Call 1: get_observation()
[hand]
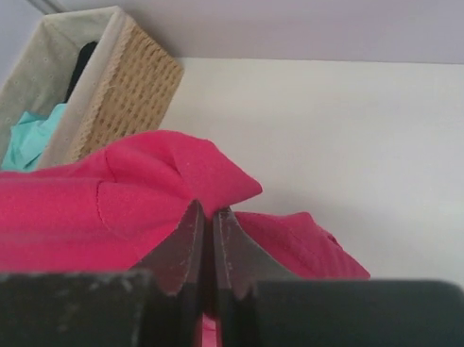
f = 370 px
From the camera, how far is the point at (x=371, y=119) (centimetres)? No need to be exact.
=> About 50cm.
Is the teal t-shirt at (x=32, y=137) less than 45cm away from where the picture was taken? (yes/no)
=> No.
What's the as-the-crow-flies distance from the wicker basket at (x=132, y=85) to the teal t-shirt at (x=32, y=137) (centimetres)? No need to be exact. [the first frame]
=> About 23cm.
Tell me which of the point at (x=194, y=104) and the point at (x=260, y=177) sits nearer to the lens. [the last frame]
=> The point at (x=260, y=177).
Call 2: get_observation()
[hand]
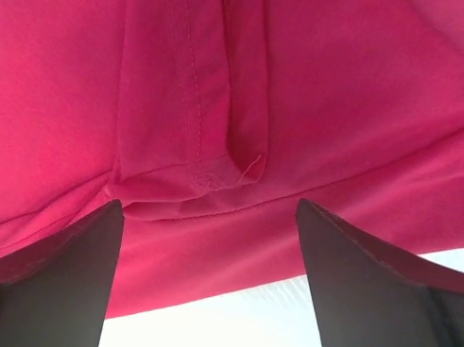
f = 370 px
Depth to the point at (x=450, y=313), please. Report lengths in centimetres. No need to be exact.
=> About 6cm.
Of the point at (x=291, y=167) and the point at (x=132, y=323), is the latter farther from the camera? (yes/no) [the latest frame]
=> Yes.
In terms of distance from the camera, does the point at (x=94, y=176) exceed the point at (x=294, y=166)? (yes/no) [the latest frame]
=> Yes.
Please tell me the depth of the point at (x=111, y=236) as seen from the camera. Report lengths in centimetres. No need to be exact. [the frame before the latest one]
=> About 16cm.
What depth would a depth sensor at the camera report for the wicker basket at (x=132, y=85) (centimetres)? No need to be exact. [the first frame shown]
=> About 63cm.
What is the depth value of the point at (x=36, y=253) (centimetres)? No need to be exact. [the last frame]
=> About 9cm.
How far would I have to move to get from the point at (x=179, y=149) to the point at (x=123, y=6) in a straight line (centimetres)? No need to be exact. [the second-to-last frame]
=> About 57cm.
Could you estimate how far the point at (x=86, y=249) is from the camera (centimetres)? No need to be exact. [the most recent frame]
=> About 10cm.
